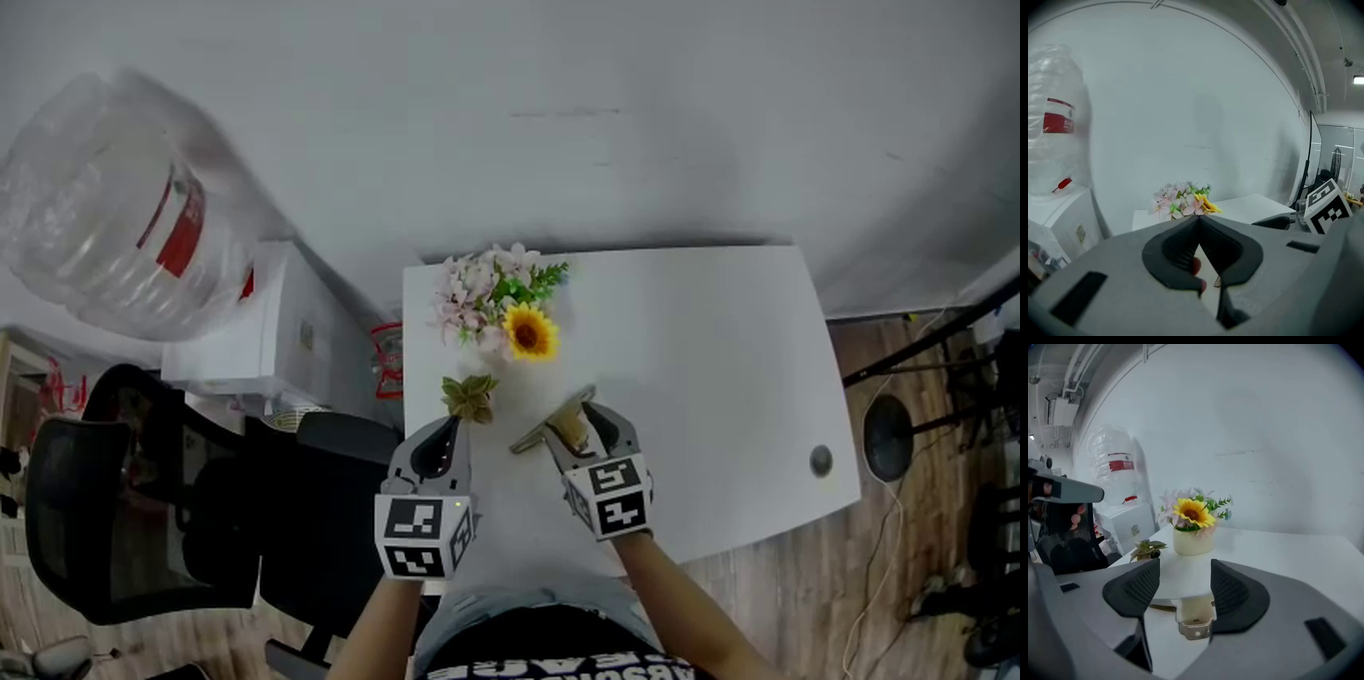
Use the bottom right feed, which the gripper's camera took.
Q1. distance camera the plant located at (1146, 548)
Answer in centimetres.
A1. 20.3

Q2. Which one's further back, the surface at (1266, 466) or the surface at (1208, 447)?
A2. surface at (1208, 447)

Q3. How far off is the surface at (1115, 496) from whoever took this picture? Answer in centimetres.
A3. 46.7

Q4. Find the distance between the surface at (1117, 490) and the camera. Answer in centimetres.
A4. 45.6

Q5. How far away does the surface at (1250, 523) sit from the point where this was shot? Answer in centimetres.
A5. 42.8

